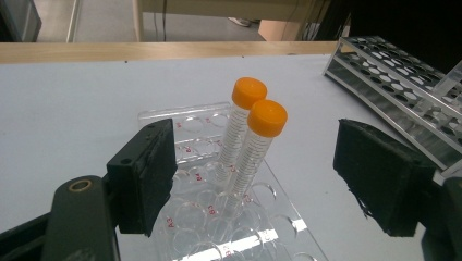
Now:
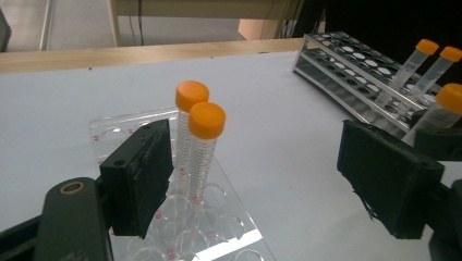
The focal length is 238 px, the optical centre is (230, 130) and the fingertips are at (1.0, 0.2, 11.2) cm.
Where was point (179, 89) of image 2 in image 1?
[237, 85]
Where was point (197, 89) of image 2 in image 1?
[256, 87]
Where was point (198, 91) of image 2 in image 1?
[257, 89]
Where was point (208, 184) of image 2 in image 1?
[257, 183]
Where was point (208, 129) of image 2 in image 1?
[270, 127]
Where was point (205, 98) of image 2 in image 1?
[263, 96]
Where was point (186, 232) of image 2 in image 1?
[238, 229]
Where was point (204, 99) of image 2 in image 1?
[263, 97]
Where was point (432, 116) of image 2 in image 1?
out of view
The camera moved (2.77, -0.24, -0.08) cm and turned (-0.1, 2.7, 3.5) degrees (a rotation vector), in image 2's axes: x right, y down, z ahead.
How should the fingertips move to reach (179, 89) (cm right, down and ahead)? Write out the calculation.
Match in image 1: (237, 85)
Lens distortion: small
With the camera's turn undone = (237, 85) rotated by (0.1, -2.7, -3.5) degrees = (223, 85)
Shift in x = 223 − 179 = 44 px
Pixels from centre = 223 − 230 = -7 px
Depth = (focal length × move right − pixels from centre × move ahead) / shift = (238 × 2.77 − (-7) × (-0.08)) / 44 = (659.26 − 0.56) / 44 = 658.7 / 44 = 15.0 cm
Right of the camera = (x − centre x) × depth / focal length = (179 − 230) × 15.0 / 238 = -3.2 cm
Down from the camera = (y − centre y) × depth / focal length = (89 − 130) × 15.0 / 238 = -2.6 cm
Offset = (right, down, depth) − fingertips = (-3.2, -2.6, 15.0) − (1.0, 0.2, 11.2) = (-4.2, -2.8, 3.8) cm
If I closed now, would that point be between the fingertips? no
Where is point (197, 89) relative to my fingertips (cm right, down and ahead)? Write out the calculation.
Match in image 1: (256, 87)
Lens distortion: small
With the camera's turn undone = (256, 87) rotated by (0.1, -2.7, -3.5) degrees = (242, 86)
Shift in x = 242 − 197 = 45 px
Pixels from centre = 242 − 230 = 12 px
Depth = (focal length × move right − pixels from centre × move ahead) / shift = (238 × 2.77 − 12 × (-0.08)) / 45 = (659.26 − (-0.96)) / 45 = 660.22 / 45 = 14.7 cm
Right of the camera = (x − centre x) × depth / focal length = (197 − 230) × 14.7 / 238 = -2.0 cm
Down from the camera = (y − centre y) × depth / focal length = (89 − 130) × 14.7 / 238 = -2.5 cm
Offset = (right, down, depth) − fingertips = (-2.0, -2.5, 14.7) − (1.0, 0.2, 11.2) = (-3.0, -2.7, 3.5) cm
If I closed now, would that point be between the fingertips? no
